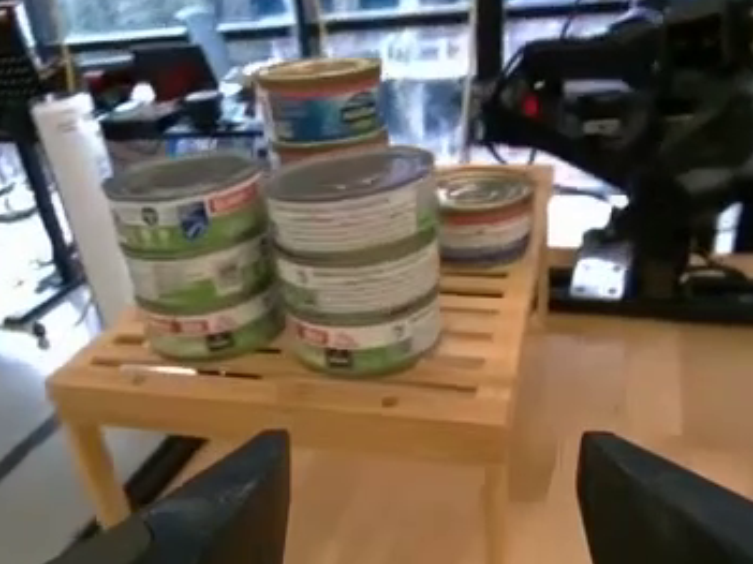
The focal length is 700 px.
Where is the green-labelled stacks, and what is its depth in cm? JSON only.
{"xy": [183, 256], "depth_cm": 35.5}
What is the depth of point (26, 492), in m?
1.95
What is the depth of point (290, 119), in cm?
43.6
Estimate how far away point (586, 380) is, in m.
0.62
